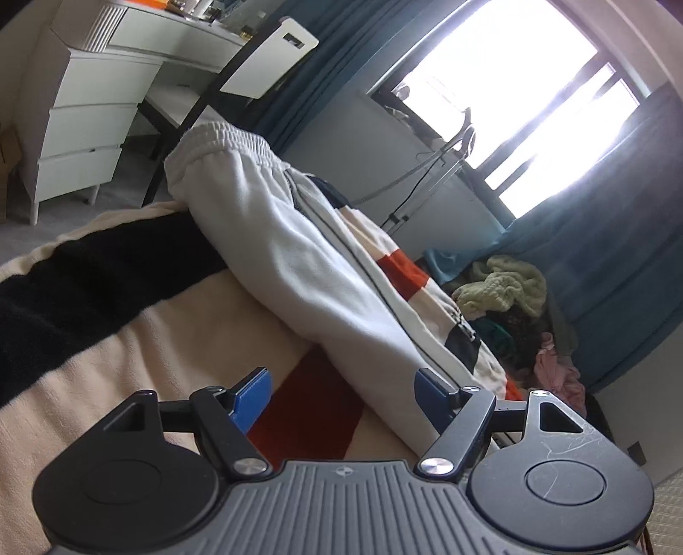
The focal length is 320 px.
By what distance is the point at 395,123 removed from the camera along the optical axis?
153.3 cm

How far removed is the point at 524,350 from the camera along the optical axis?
1.294 metres

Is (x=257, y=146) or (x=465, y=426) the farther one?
(x=257, y=146)

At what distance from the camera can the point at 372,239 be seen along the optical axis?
593mm

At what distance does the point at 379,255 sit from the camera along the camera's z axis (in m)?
0.575

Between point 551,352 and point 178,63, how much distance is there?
6.530ft

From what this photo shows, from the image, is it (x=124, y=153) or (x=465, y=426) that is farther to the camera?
(x=124, y=153)

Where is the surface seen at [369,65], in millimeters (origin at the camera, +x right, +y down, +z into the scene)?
(130, -1277, 1414)

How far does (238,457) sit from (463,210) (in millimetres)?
1755

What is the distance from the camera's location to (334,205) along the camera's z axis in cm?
57.2

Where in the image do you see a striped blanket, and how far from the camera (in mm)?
[179, 341], 220 mm

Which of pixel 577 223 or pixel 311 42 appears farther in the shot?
pixel 577 223

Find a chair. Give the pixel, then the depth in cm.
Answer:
[239,77], 91.0 cm

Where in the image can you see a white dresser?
[86, 106]

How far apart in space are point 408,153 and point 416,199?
263 millimetres

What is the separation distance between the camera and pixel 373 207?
5.483ft

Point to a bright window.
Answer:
(512,94)

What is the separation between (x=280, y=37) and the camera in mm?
823

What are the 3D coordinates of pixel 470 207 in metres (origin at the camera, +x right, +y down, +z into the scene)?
(0.679, -0.487, 1.593)

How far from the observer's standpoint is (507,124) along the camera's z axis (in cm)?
147.0

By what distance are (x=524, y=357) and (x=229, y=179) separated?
56.84 inches
